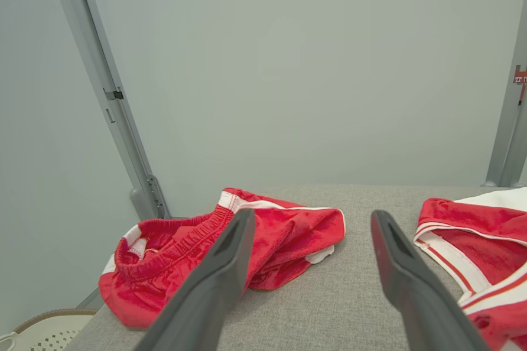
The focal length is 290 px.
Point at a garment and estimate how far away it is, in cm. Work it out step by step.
Location: (162, 267)
Endpoints: (98, 283), (341, 211)
Size in pixels = sqrt((341 - 98)**2 + (283 - 211)**2) = 253 px
Physical size ~ 26.3 cm
Depth = focal length * physical size / size in pixels = 290 * 26.3 / 253 = 30.1 cm
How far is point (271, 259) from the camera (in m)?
0.269
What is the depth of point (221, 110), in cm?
75.9
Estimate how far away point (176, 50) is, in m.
0.705
